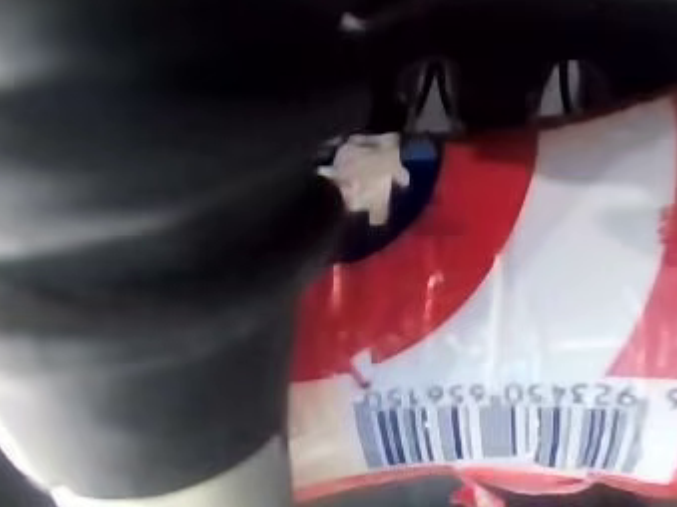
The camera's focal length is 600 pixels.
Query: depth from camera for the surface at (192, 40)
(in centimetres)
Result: About 5.4 centimetres
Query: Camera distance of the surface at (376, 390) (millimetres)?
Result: About 91 millimetres
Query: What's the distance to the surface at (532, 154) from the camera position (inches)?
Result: About 3.7 inches
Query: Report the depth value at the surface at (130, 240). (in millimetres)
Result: About 58 millimetres
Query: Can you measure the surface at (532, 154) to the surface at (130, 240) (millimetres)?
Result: About 61 millimetres
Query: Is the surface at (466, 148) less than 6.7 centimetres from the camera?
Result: No
